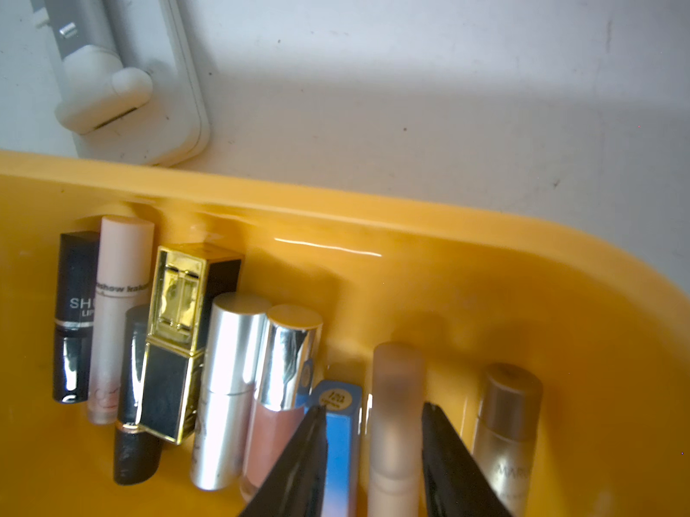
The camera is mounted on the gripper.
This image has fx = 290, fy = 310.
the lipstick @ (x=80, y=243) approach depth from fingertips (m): 0.052
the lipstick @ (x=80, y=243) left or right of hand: left
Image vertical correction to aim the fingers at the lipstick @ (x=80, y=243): up
